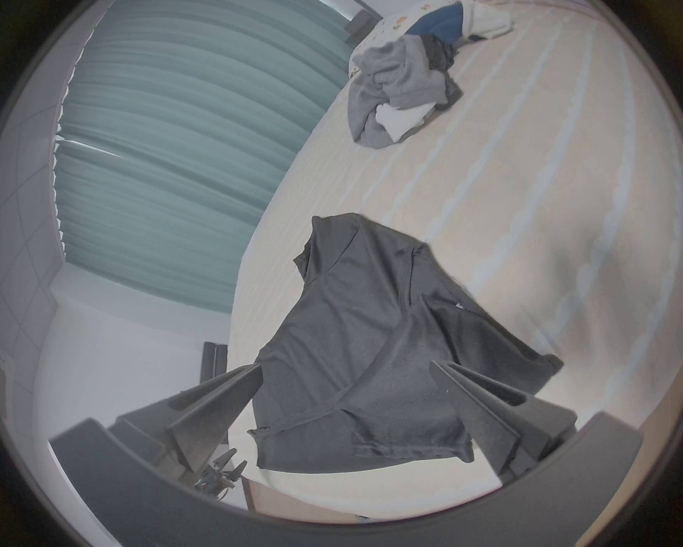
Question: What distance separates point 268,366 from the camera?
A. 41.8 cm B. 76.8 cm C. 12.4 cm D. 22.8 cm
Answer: A

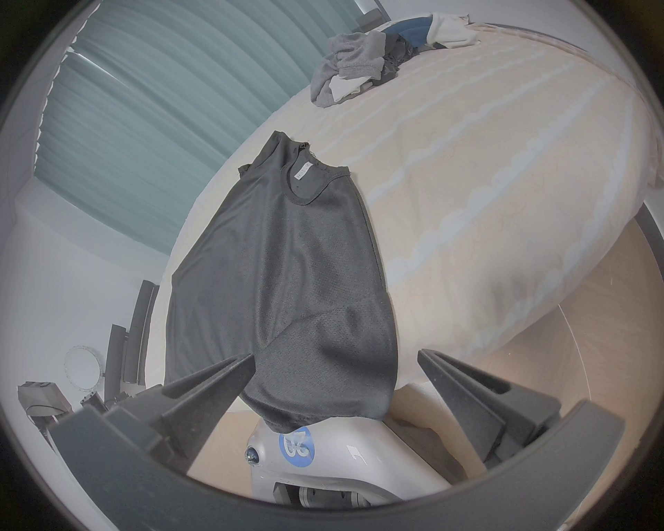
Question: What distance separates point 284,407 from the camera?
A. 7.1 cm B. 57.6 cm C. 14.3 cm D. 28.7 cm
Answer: C

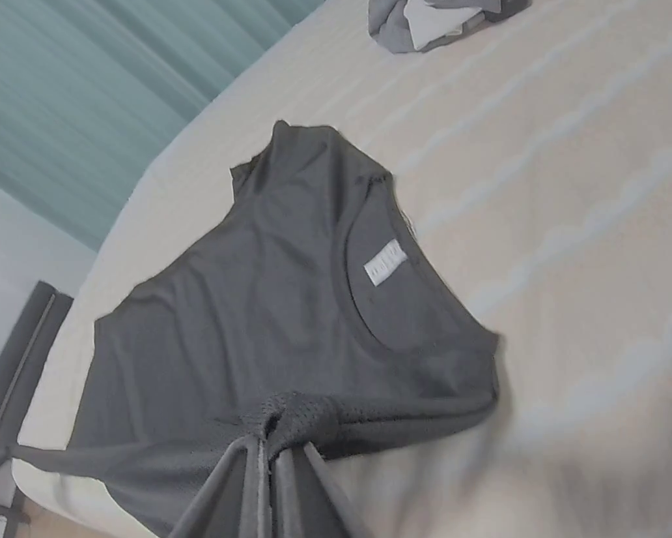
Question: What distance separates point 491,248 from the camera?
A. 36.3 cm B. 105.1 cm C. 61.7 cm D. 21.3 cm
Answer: D

